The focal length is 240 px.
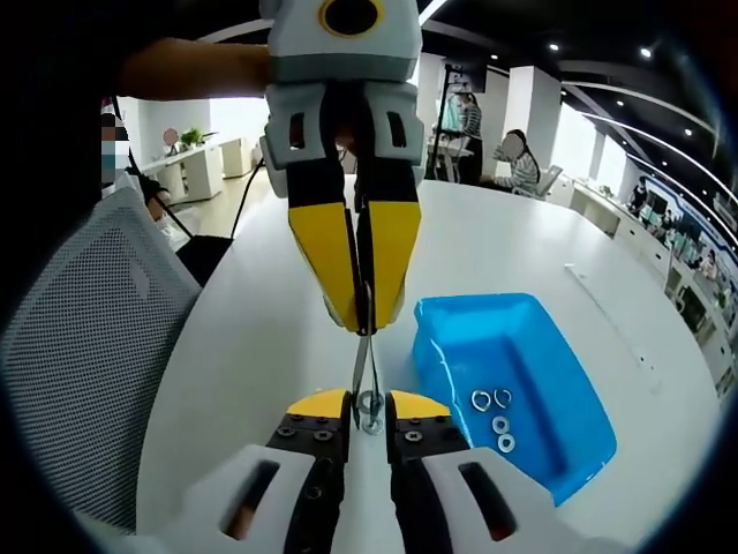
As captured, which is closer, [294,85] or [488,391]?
[294,85]

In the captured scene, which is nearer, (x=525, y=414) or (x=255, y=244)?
(x=525, y=414)

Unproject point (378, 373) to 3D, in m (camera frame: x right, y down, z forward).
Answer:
(0.007, 0.071, 0.183)

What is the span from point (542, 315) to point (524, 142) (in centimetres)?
220.5

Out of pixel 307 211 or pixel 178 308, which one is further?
pixel 178 308

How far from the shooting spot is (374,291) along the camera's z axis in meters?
0.084

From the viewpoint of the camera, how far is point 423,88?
2.986m

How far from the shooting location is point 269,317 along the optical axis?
0.218 metres

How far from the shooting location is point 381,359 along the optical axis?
0.193m

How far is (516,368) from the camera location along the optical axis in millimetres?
183

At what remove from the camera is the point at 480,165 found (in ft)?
6.751

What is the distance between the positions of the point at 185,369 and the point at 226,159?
4.128 m

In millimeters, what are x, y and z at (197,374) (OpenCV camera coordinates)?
(-146, 78, 157)

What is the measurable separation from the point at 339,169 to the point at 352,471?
16.7 cm

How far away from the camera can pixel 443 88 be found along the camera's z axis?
1351 mm

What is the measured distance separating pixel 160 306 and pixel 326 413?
229mm

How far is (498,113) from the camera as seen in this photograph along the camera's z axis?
306.0 centimetres

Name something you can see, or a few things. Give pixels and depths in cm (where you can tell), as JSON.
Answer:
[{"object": "washer", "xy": [373, 426], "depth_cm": 14.7}, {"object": "table", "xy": [260, 346], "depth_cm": 19.1}, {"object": "tweezers", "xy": [362, 362]}, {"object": "blue container", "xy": [543, 346], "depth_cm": 16.6}]
